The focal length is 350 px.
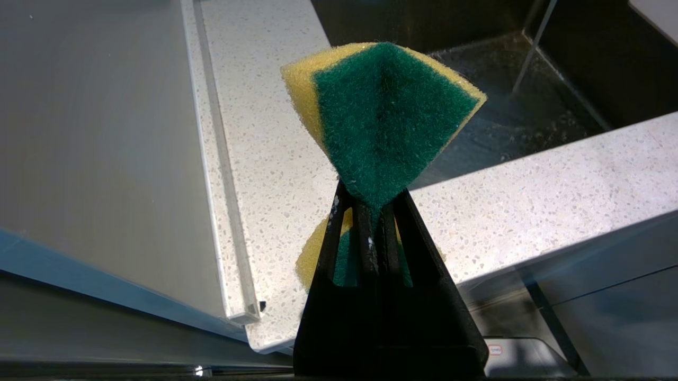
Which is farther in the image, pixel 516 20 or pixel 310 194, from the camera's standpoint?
pixel 516 20

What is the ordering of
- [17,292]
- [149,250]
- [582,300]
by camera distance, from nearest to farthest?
[17,292] → [149,250] → [582,300]

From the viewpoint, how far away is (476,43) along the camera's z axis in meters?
0.688

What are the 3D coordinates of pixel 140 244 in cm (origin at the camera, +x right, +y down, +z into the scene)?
(-9.8, 2.4, 16.7)

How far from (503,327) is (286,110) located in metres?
0.995

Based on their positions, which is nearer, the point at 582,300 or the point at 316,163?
the point at 316,163

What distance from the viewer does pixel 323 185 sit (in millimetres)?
346

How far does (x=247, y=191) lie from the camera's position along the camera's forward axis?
34.6 centimetres

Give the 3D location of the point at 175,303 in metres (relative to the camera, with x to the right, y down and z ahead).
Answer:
(-0.089, 0.058, 0.185)

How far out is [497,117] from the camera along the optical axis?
605mm

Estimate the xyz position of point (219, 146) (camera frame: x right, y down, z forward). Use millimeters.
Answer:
(-118, -48, 338)

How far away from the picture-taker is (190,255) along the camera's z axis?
222 millimetres

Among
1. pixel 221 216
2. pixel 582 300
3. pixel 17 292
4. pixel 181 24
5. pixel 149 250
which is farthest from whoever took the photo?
pixel 582 300

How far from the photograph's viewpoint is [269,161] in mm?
362

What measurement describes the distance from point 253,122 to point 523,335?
40.84 inches

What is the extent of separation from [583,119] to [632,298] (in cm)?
40.8

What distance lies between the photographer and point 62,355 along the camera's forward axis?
14.6cm

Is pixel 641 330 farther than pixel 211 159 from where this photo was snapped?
Yes

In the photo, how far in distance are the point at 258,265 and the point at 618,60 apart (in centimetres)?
63.8

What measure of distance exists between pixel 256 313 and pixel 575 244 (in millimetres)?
291

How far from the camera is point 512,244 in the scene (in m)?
0.311

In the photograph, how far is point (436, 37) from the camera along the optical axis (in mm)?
659

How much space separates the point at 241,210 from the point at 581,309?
0.938 meters
